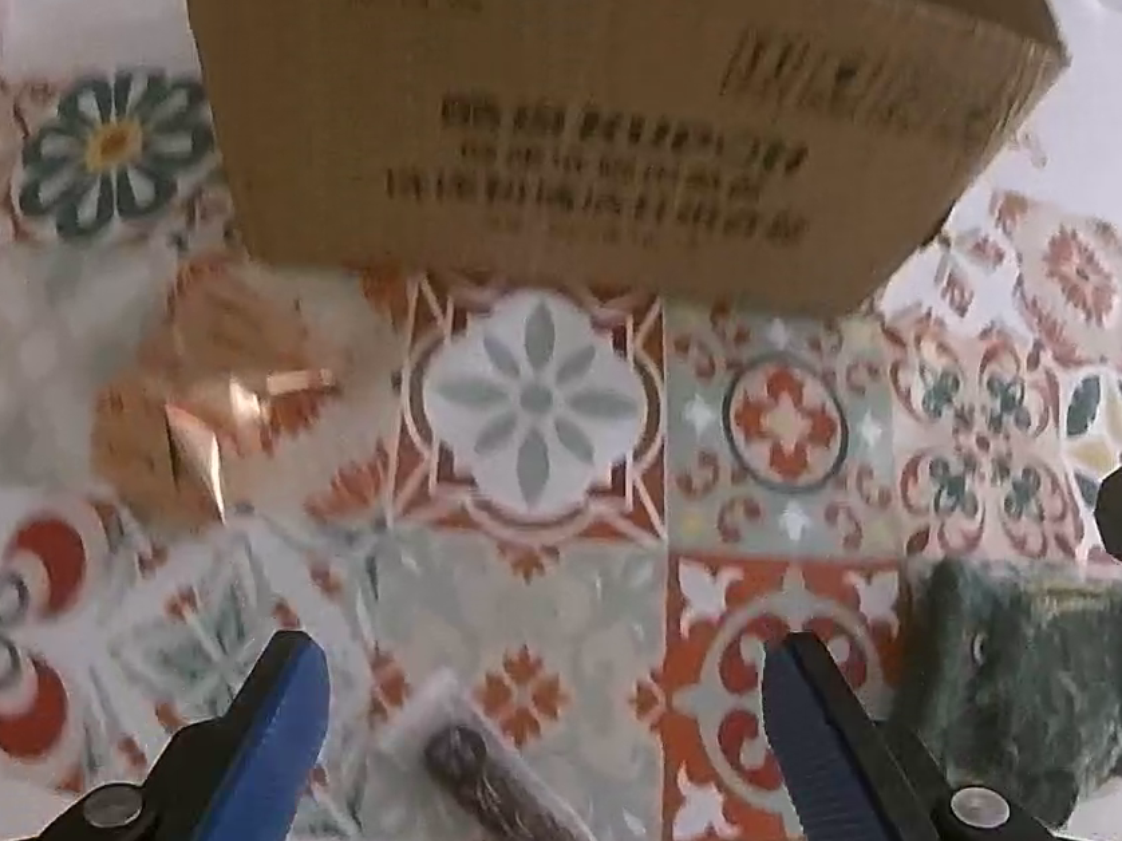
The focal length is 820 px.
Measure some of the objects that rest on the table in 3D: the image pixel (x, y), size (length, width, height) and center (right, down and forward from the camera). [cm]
1. orange plastic package: [169, 434]; [9.3, 6.4, 3.6]; [-10.8, -1.1, 24.7] cm

